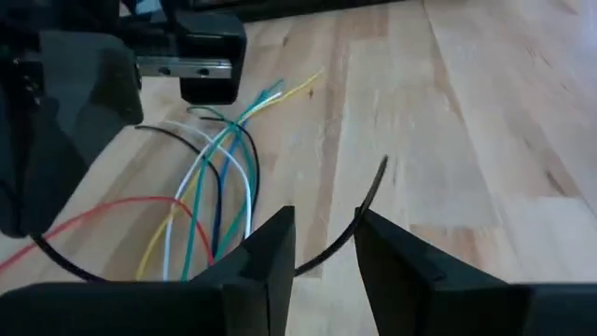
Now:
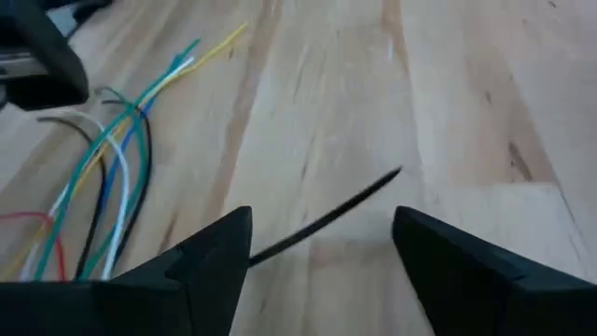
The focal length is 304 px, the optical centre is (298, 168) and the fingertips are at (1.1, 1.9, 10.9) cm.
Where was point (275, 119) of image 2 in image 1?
[361, 143]
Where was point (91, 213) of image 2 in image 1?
[213, 199]
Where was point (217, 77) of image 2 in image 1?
[303, 109]
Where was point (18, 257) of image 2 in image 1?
[159, 229]
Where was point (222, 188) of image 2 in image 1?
[328, 188]
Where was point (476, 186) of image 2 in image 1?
[527, 197]
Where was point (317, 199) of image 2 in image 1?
[409, 201]
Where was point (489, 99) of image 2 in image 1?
[527, 142]
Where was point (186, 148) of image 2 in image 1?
[287, 159]
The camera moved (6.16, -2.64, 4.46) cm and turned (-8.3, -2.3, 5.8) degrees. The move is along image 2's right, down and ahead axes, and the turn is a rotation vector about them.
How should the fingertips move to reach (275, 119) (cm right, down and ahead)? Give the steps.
Same point in image 1: (361, 143)
Lens distortion: small
Corrected for the turn = (361, 143) rotated by (8.3, 2.3, -5.8) degrees = (370, 90)
Shift in x = 370 - 275 = 95 px
Pixels from centre = 370 - 298 = 72 px
Depth = (focal length * move right - pixels from centre * move ahead) / shift = (304 * 6.16 - 72 * 4.46) / 95 = (1872.64 - 321.12) / 95 = 1551.52 / 95 = 16.3 cm
Right of the camera = (x - centre x) * depth / focal length = (275 - 298) * 16.3 / 304 = -1.2 cm
Down from the camera = (y - centre y) * depth / focal length = (119 - 168) * 16.3 / 304 = -2.6 cm
Offset = (right, down, depth) - fingertips = (-1.2, -2.6, 16.3) - (1.1, 1.9, 10.9) = (-2.3, -4.5, 5.4) cm
Between the fingers? no
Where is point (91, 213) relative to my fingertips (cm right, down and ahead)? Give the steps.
Same point in image 1: (213, 199)
Lens distortion: small
Corrected for the turn = (213, 199) rotated by (8.3, 2.3, -5.8) degrees = (228, 163)
Shift in x = 228 - 91 = 137 px
Pixels from centre = 228 - 298 = -70 px
Depth = (focal length * move right - pixels from centre * move ahead) / shift = (304 * 6.16 - (-70) * 4.46) / 137 = (1872.64 - (-312.2)) / 137 = 2184.84 / 137 = 15.9 cm
Right of the camera ≈ -11.0 cm
Down from the camera ≈ 2.4 cm
Offset = (right, down, depth) - fingertips = (-11.0, 2.4, 15.9) - (1.1, 1.9, 10.9) = (-12.1, 0.5, 5.0) cm
Between the fingers? no
